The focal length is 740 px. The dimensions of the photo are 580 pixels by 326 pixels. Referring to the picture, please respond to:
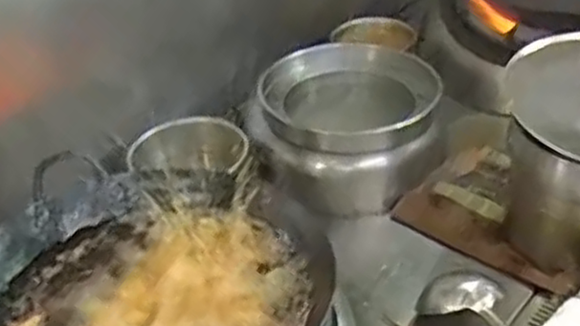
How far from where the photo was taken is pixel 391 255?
1289mm

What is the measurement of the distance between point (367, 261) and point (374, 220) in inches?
2.93

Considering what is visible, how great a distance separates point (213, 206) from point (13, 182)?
15.15 inches

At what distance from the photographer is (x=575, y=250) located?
3.752 ft

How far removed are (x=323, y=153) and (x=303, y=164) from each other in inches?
1.68

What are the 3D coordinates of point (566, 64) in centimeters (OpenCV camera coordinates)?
(44.1, -15.8, 116.5)

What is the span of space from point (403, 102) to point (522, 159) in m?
0.40

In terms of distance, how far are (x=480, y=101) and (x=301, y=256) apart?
0.77m

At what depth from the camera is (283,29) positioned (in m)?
1.86

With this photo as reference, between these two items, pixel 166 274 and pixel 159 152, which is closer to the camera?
pixel 166 274

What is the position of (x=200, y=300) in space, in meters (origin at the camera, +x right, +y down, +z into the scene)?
(-0.105, 0.162, 0.875)

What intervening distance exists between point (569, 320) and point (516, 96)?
1.231 ft

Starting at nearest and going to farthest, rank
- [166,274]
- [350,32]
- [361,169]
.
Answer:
[166,274] < [361,169] < [350,32]

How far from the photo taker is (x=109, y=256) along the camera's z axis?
0.97m

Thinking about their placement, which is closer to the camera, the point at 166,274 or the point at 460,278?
the point at 166,274

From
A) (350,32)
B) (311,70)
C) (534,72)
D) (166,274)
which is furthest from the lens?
(350,32)

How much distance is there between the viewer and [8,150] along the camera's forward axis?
1208 mm

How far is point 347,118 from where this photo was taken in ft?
4.76

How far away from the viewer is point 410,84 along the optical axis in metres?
1.43

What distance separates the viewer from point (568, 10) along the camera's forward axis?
5.002 feet

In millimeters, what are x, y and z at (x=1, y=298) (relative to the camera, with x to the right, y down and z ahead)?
(-349, 166, 922)

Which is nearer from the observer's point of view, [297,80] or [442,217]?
[442,217]

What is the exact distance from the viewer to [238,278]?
909 mm
